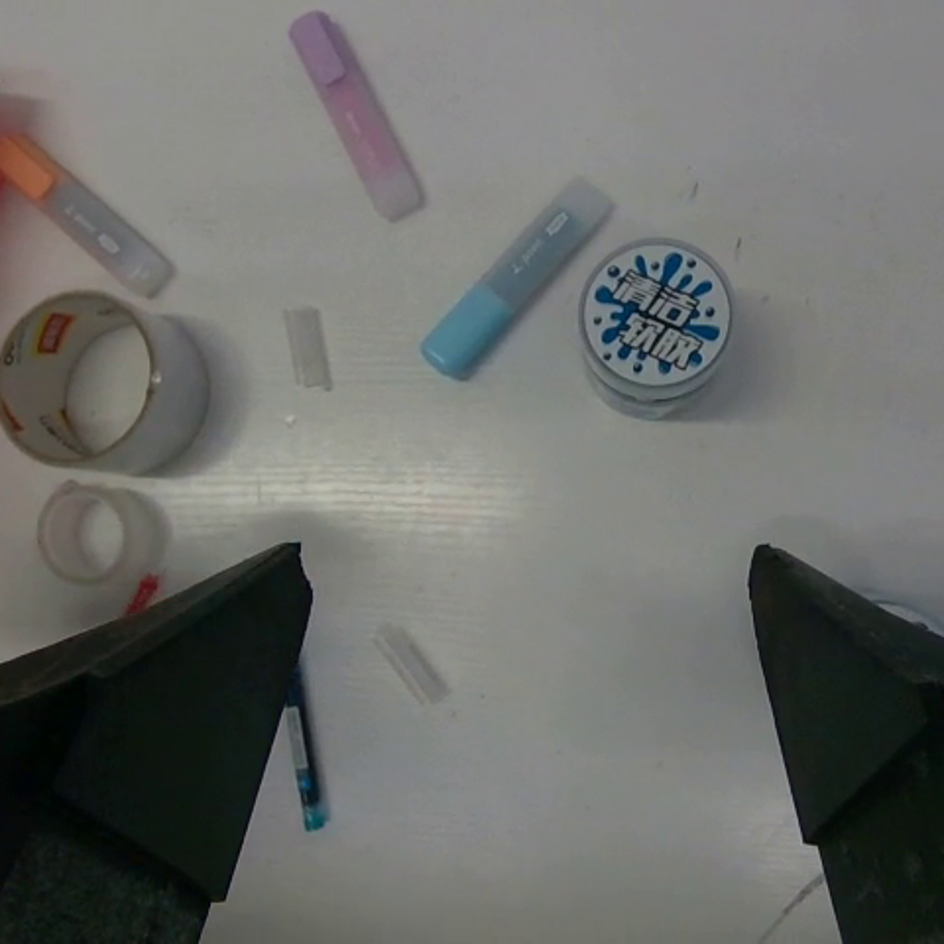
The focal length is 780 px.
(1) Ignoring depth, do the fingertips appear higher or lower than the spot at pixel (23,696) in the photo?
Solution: higher
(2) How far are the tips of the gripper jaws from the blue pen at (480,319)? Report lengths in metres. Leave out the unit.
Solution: 0.242
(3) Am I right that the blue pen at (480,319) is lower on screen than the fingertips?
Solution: no
